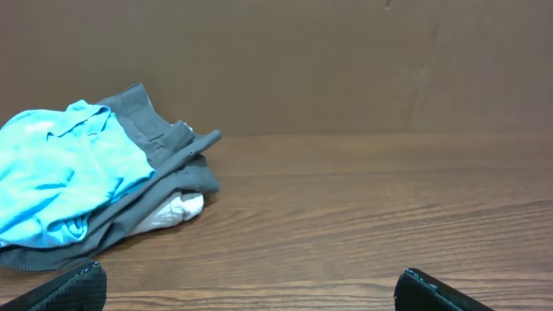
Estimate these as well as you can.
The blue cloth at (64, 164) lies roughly 32.0 cm from the fingertips.
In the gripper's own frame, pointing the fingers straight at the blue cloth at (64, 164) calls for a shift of 20.8 cm to the left and 6.9 cm down.
